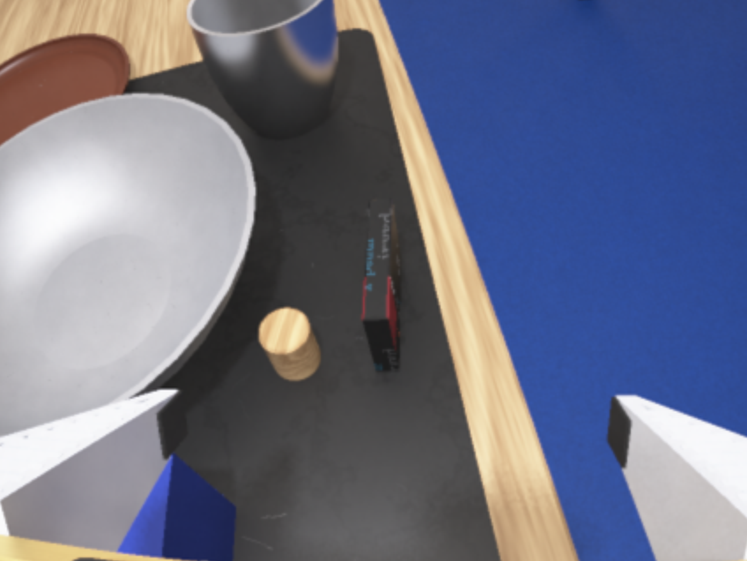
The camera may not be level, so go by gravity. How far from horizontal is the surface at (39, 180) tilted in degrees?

Approx. 50°

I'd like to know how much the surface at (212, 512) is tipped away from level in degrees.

Approx. 90°

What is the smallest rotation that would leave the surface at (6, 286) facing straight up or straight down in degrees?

Approx. 32°

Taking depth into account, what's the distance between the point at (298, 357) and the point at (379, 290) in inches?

Approx. 1.8 inches

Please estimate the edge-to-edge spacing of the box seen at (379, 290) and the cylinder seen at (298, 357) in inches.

Approx. 1.0 inches

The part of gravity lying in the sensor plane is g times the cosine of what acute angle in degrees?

Approx. 55°

